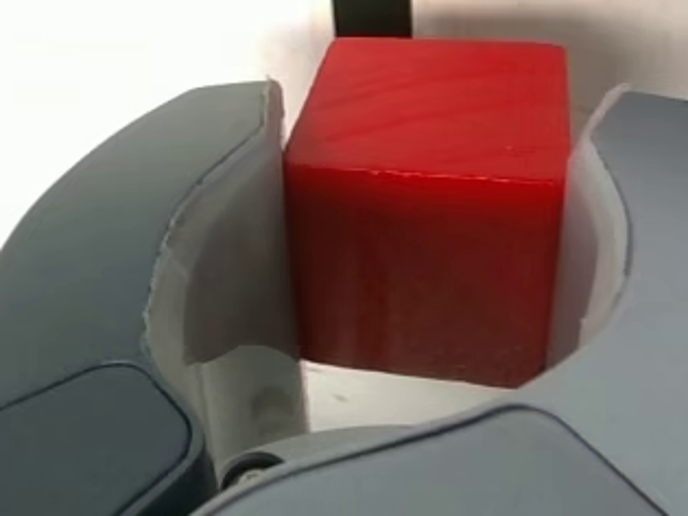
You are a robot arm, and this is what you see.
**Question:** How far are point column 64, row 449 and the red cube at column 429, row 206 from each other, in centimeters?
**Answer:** I get 6.3 centimeters.

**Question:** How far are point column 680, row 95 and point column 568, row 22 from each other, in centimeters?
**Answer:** I get 3.1 centimeters.

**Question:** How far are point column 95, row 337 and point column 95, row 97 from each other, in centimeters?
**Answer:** I get 14.8 centimeters.

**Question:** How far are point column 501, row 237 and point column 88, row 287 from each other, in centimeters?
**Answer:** I get 5.8 centimeters.

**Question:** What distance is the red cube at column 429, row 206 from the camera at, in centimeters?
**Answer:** Looks like 11.8 centimeters.

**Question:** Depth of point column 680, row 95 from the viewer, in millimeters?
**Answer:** 193 millimeters from the camera.

